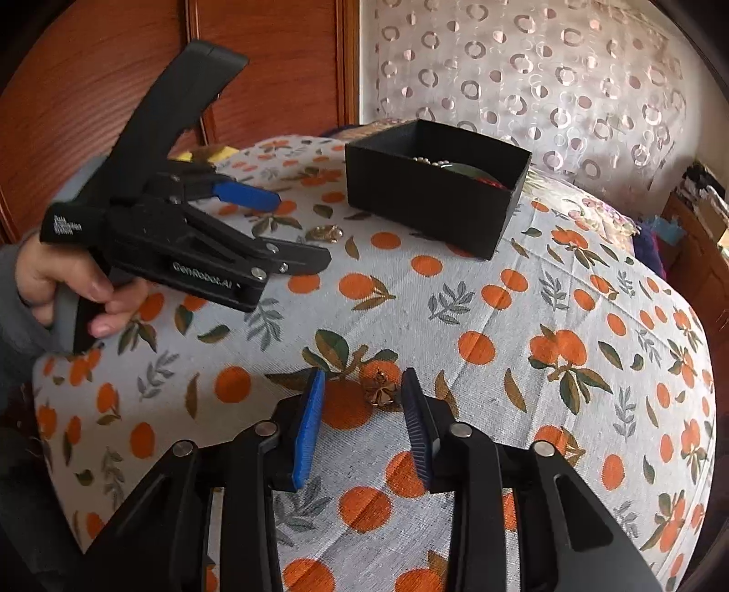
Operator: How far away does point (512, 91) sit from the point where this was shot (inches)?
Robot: 48.4 inches
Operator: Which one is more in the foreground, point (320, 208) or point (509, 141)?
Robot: point (320, 208)
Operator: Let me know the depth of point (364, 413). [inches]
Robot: 4.8 inches
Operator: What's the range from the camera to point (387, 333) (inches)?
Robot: 5.8 inches
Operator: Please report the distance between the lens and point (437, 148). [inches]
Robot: 10.0 inches
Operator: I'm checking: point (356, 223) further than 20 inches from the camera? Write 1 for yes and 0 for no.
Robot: 0
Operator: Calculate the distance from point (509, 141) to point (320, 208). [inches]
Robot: 77.8 inches
